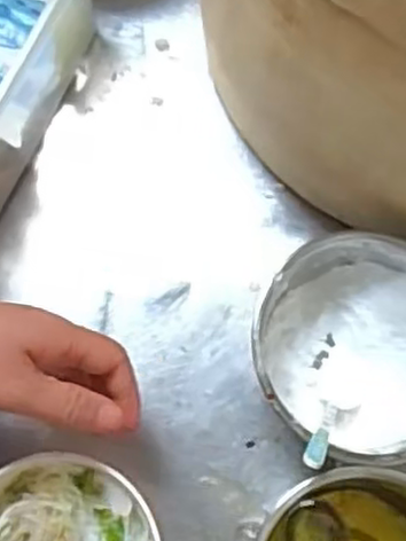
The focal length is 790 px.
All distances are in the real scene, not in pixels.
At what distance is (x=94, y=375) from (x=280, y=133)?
181mm

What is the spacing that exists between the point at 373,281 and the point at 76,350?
0.671ft

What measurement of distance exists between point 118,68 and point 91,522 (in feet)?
1.063

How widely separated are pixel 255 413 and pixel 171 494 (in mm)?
75

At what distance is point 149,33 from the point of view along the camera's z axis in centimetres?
59.7

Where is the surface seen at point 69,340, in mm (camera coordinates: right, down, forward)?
(-71, 37, 423)

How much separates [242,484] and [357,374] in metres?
0.103

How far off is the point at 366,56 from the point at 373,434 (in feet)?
0.853

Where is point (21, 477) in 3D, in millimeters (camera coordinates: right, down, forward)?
(-105, 119, 466)

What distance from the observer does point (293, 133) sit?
0.465m

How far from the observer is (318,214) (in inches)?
22.35

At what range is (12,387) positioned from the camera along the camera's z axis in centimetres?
39.2

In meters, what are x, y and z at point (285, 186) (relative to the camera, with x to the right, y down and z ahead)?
(0.059, -0.061, 0.565)

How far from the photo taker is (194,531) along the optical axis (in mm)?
514

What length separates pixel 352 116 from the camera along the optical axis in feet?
1.296

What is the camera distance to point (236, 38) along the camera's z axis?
0.443m

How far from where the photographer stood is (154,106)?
58.7cm

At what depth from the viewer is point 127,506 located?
0.463 meters
